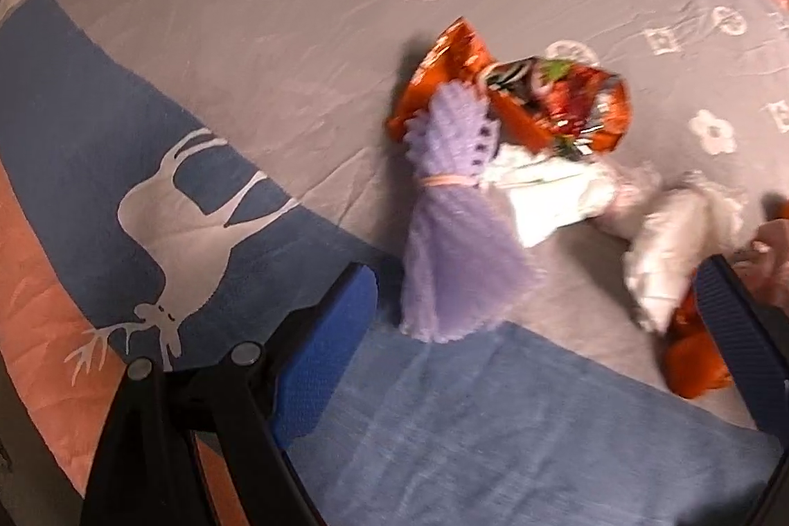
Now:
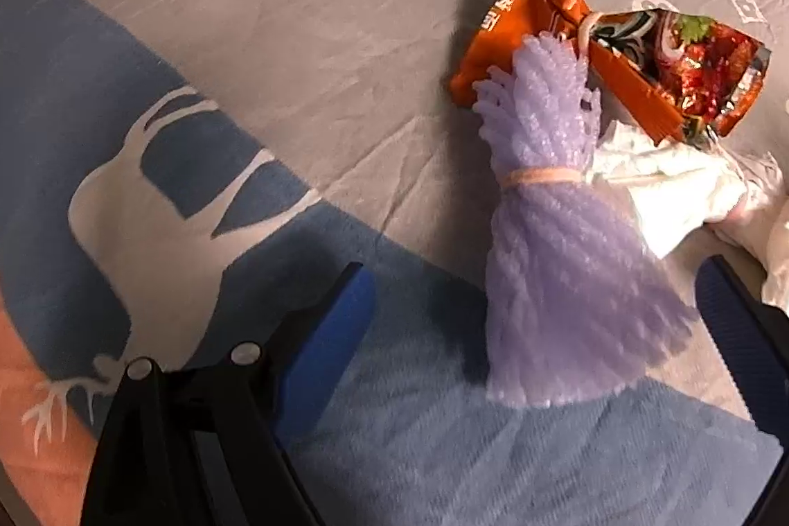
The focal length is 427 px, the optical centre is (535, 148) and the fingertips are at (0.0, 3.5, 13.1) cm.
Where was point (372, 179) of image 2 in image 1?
[333, 190]
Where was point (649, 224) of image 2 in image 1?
[526, 215]
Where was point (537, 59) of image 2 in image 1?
[445, 101]
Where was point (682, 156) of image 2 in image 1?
[555, 167]
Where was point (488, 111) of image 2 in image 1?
[413, 140]
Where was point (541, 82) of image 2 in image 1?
[445, 117]
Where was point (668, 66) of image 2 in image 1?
[539, 99]
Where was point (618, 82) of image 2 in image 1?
[508, 114]
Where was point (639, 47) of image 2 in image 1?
[521, 87]
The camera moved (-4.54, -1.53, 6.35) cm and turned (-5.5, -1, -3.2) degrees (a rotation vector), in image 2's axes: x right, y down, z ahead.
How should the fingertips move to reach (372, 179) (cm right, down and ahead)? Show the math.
Same point in image 1: (333, 190)
Lens distortion: large, but it mostly cancels out here
With the camera's turn undone = (333, 190) rotated by (5.5, 1, 3.2) degrees = (342, 138)
Shift in y = 138 - 179 = -41 px
Pixels from centre = 138 - 148 = -10 px
Depth = (focal length * move down - pixels from centre * move ahead) / shift = (427 * (-1.53) - (-10) * 6.35) / (-41) = (-653.31 - (-63.5)) / (-41) = -589.81 / (-41) = 14.4 cm
Right of the camera ≈ -5.8 cm
Down from the camera ≈ 1.1 cm
From the fingertips = (right, down, depth) - fingertips = (-5.8, 1.1, 14.4) - (0.0, 3.5, 13.1) = (-5.8, -2.4, 1.3) cm
Between the fingers? no
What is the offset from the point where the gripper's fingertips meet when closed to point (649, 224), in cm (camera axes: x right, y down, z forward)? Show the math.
Same point in image 1: (526, 215)
Lens distortion: small
With the camera's turn undone = (526, 215) rotated by (5.5, 1, 3.2) degrees = (531, 173)
Shift in x = 531 - 649 = -118 px
Pixels from centre = 531 - 535 = -4 px
Depth = (focal length * move right - pixels from centre * move ahead) / shift = (427 * (-4.54) - (-4) * 6.35) / (-118) = (-1938.58 - (-25.4)) / (-118) = -1913.18 / (-118) = 16.2 cm
Right of the camera ≈ 4.5 cm
Down from the camera ≈ 3.0 cm
From the fingertips = (right, down, depth) - fingertips = (4.5, 3.0, 16.2) - (0.0, 3.5, 13.1) = (4.5, -0.5, 3.1) cm
Between the fingers? no
